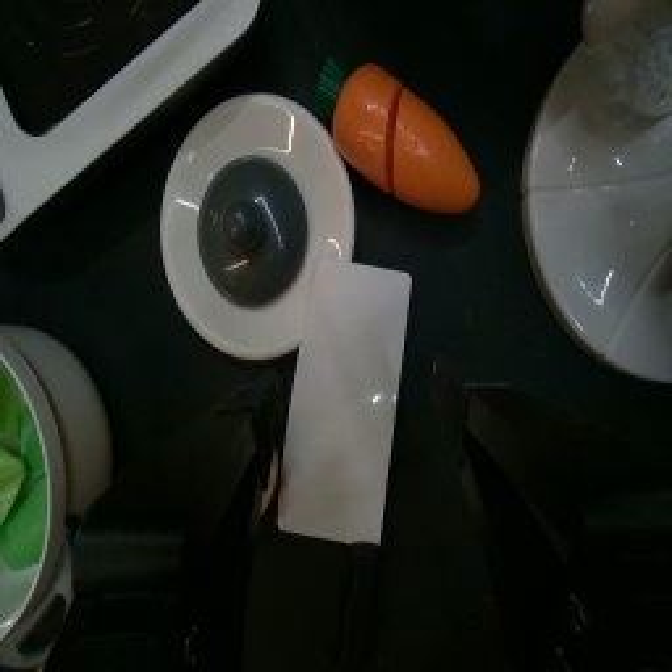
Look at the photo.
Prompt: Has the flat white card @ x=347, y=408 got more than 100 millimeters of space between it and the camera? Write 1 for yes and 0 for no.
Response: 1

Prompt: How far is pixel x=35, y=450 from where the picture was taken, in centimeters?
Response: 23.2

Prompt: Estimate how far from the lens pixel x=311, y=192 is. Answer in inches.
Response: 8.4

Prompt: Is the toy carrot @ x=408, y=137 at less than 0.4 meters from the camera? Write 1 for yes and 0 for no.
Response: 1

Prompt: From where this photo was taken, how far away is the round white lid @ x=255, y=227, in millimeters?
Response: 203

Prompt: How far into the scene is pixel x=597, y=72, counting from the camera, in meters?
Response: 0.189

